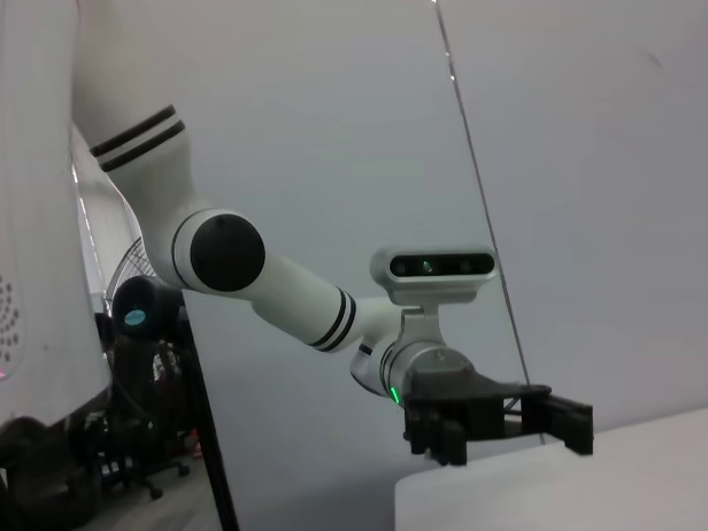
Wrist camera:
**Please tell me the depth of the point at 463,54 as seen from the camera. Use centimeters.**
88.8 cm

**So how far is the point at 479,320 from the point at 572,278, in centimeters?**
13.0 cm

**which one closer to camera, the point at 101,140 or the point at 572,278?**
the point at 101,140

**From the viewpoint of this shot, is the point at 479,320 under 160 cm away? Answer yes or no.**
yes

**Say whether the point at 495,476 is located less than 160 cm from the camera that shot this. Answer yes or no.**
yes

**Quick one: depth of the point at 653,375, in centimeters?**
89.3 cm

